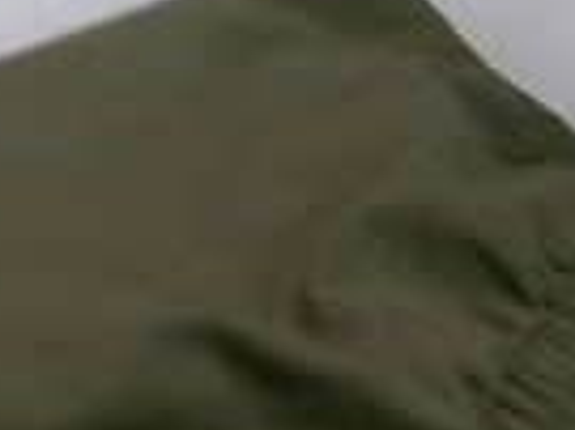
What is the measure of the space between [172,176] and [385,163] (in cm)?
6.3

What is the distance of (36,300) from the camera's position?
0.20 meters

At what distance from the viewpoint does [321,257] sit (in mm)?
238

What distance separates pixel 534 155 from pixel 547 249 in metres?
0.04

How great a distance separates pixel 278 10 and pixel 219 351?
0.14 metres

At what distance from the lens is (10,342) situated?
0.631 ft

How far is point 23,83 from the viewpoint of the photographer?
25.2 cm

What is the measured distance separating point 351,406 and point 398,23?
0.15 metres

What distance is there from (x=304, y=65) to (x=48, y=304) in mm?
126

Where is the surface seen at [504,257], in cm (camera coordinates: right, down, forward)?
(5.7, 1.1, 25.0)

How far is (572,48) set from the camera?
0.39 meters

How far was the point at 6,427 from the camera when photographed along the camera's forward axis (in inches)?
6.92

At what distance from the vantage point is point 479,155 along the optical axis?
0.928ft

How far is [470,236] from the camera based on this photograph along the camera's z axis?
25.0 cm

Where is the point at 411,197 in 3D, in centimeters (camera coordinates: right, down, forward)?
(3.3, -0.5, 25.4)

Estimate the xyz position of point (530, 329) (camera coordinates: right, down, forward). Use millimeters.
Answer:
(62, 29, 246)

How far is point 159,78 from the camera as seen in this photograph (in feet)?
0.88
